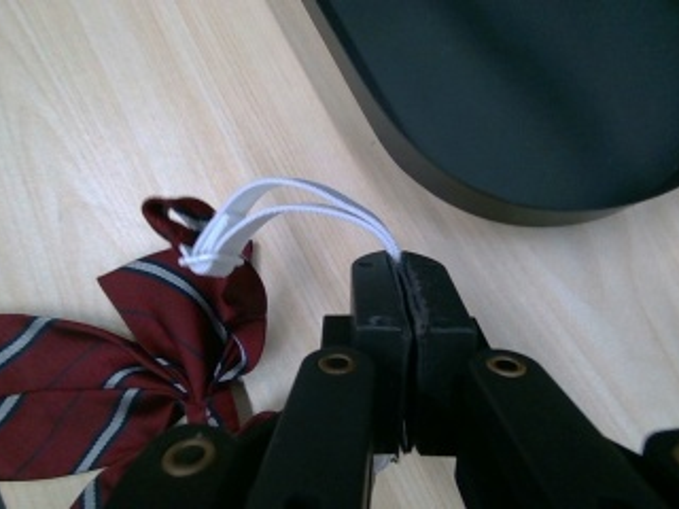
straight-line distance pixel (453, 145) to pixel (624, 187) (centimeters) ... 7
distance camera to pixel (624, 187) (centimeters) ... 18
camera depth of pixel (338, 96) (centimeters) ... 19
